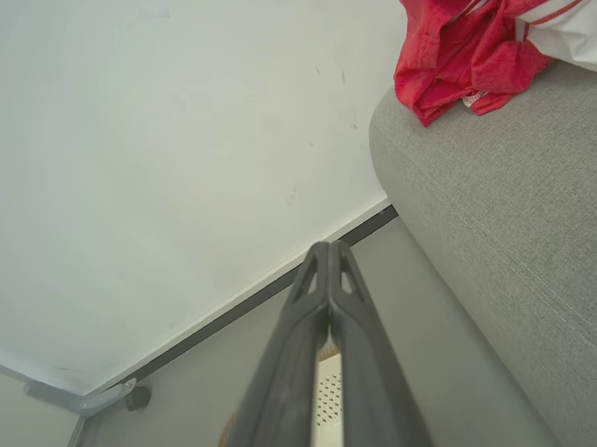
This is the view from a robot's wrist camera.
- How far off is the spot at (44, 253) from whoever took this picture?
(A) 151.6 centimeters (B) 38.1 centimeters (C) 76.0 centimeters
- (C) 76.0 centimeters
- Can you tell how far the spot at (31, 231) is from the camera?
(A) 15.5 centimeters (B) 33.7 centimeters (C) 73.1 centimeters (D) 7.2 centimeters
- (C) 73.1 centimeters
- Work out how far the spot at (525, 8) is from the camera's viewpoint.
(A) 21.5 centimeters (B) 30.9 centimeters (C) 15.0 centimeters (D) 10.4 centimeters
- (A) 21.5 centimeters
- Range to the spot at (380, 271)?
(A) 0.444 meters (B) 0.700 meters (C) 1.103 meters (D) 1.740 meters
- (B) 0.700 meters
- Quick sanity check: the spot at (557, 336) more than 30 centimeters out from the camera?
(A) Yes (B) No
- (B) No
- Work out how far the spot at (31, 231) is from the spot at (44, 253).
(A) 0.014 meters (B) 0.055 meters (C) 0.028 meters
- (B) 0.055 meters
